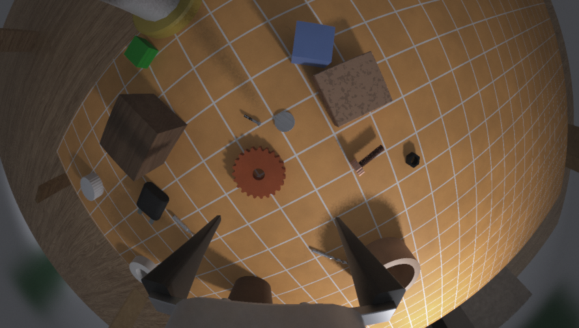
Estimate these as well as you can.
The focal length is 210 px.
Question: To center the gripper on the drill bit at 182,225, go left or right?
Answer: Left

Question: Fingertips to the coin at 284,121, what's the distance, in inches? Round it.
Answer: 4in

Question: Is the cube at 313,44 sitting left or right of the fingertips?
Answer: Right

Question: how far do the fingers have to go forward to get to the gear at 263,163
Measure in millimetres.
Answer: 48mm

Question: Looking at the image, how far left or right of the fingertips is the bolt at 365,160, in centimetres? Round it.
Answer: 9cm to the right

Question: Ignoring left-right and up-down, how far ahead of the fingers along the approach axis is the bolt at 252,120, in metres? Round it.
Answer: 0.05m

